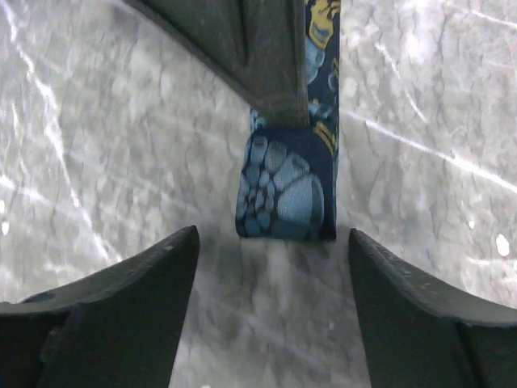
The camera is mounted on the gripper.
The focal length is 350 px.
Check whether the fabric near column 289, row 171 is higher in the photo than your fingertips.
Yes
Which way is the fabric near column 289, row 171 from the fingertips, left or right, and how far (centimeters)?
Right: 0.7 cm
